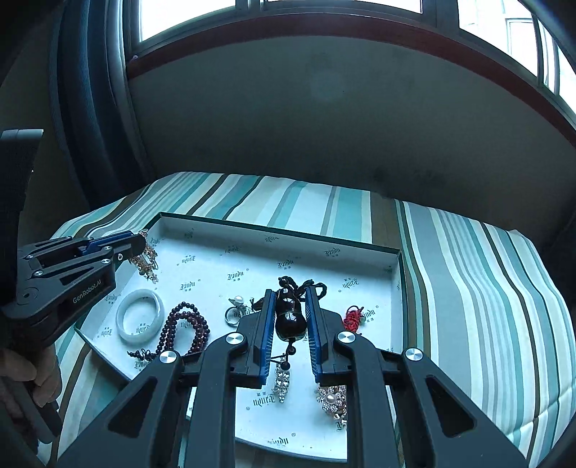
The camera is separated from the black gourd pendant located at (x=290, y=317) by 11.1 centimetres.
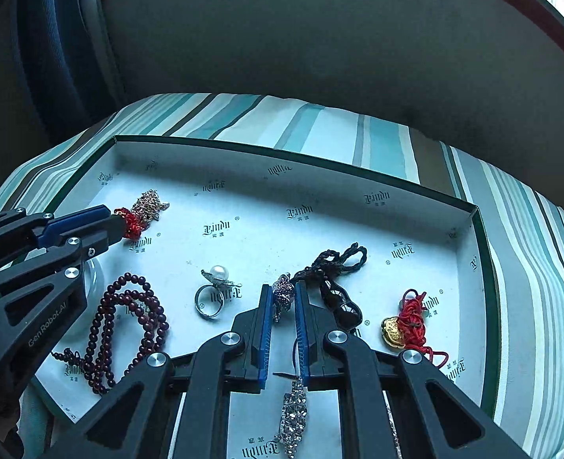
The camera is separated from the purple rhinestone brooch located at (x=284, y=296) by 12.3 centimetres.
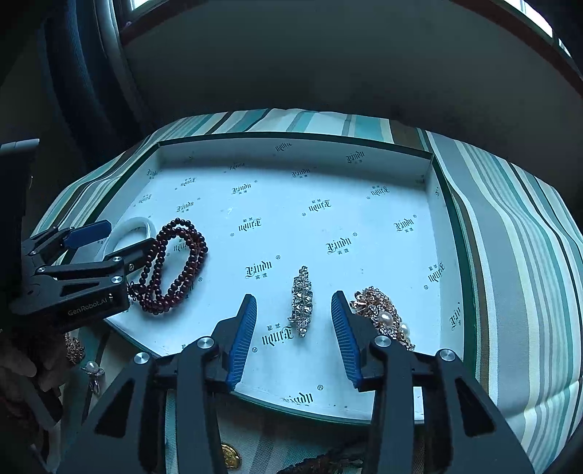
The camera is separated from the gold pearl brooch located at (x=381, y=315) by 11.2 centimetres.
